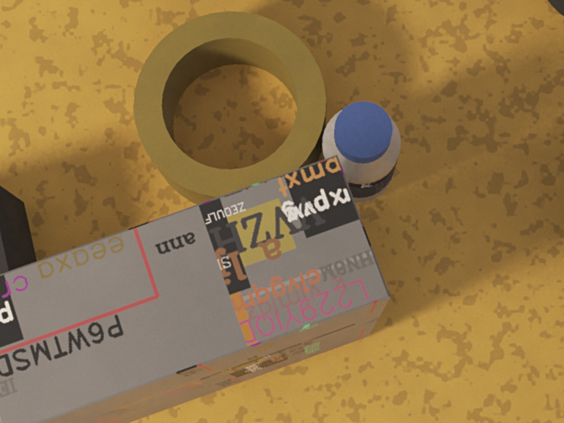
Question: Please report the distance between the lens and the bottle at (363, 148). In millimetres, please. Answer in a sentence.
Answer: The bottle at (363, 148) appears at a camera distance of 566 millimetres.

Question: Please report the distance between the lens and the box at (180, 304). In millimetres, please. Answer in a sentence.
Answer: The box at (180, 304) appears at a camera distance of 425 millimetres.

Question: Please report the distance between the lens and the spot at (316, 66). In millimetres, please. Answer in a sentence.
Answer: The spot at (316, 66) appears at a camera distance of 619 millimetres.

